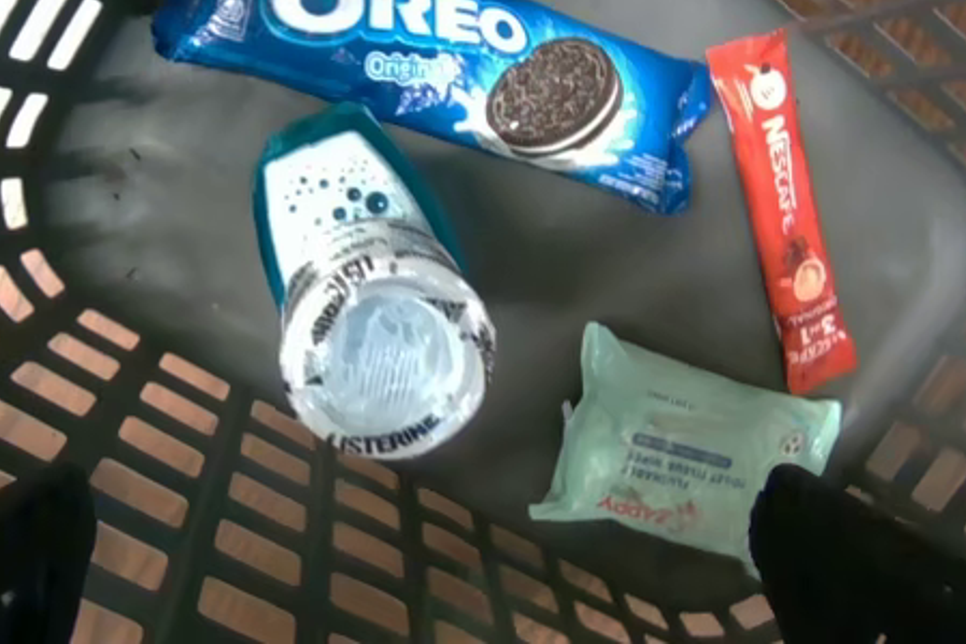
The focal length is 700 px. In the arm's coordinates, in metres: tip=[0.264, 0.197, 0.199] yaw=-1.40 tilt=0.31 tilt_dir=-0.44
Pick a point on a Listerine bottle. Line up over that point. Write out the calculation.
Listerine bottle: pixel (368, 334)
Going straight down, the gripper lands at: (400, 472)
Offset right in the picture ≈ -0.004 m
Offset up in the picture ≈ 0.021 m
Picture right, in the arm's axes = (cos(yaw), sin(yaw)) = (cos(-1.40), sin(-1.40)) = (0.170, -0.985)
Picture up, in the arm's axes = (-sin(yaw), cos(yaw)) = (0.985, 0.170)
Move = offset right * picture right + offset up * picture up = -0.004 * (0.170, -0.985) + 0.021 * (0.985, 0.170) = (0.020, 0.008) m
New position = tip + move = (0.264, 0.197) + (0.020, 0.008) = (0.284, 0.205) m
Length of the move = sqrt(0.020^2 + 0.008^2) = 0.022 m
Lined up before moving (within 0.02 m)? 0.022 >= 0.02, so no
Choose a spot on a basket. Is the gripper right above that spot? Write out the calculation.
Basket: pixel (134, 192)
Going straight down, the gripper lands at: (400, 472)
Offset right in the picture ≈ -0.071 m
Offset up in the picture ≈ 0.022 m
Picture right, in the arm's axes = (cos(yaw), sin(yaw)) = (cos(-1.40), sin(-1.40)) = (0.170, -0.985)
Picture up, in the arm's axes = (-sin(yaw), cos(yaw)) = (0.985, 0.170)
Move = offset right * picture right + offset up * picture up = -0.071 * (0.170, -0.985) + 0.022 * (0.985, 0.170) = (0.010, 0.074) m
New position = tip + move = (0.264, 0.197) + (0.010, 0.074) = (0.274, 0.271) m
Length of the move = sqrt(0.010^2 + 0.074^2) = 0.075 m
Lined up (within 0.02 m)? 0.075 >= 0.02, so no
